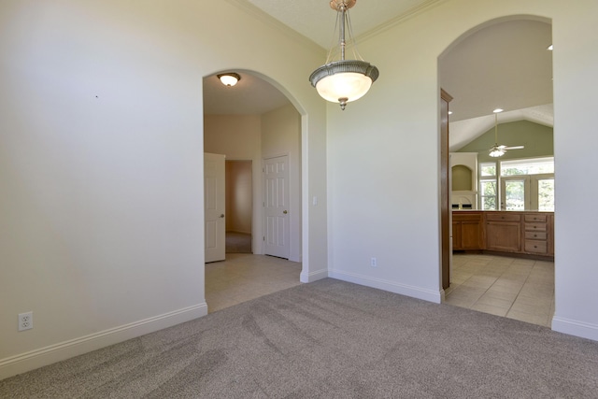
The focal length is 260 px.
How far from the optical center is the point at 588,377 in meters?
1.67

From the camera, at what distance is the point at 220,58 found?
2.78 meters

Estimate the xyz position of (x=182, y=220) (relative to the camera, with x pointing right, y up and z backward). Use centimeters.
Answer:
(-112, -20, -250)

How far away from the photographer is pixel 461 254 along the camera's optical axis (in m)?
5.75

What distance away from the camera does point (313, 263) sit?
377cm

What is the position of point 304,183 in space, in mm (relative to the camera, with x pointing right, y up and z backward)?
(74, 230, -3771)

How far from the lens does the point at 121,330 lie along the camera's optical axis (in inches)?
84.7

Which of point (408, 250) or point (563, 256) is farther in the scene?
point (408, 250)

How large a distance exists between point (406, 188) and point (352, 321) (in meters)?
1.68

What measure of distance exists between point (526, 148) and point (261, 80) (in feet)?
29.3

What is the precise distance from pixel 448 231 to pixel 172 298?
11.2ft

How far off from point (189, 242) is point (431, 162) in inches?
108

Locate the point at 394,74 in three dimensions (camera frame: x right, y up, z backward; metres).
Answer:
(1.21, 1.58, -3.29)

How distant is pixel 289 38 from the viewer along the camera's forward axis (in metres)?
3.46

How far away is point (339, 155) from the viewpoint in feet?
12.6

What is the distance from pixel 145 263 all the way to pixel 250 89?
11.4 ft

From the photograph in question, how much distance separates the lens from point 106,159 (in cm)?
210

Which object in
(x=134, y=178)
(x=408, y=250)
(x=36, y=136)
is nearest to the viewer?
(x=36, y=136)

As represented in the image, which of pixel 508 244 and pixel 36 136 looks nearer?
pixel 36 136

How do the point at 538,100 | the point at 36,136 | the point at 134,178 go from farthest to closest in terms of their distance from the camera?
the point at 538,100 > the point at 134,178 > the point at 36,136

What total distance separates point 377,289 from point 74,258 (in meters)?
3.15

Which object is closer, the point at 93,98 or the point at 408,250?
the point at 93,98

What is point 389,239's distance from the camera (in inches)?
131
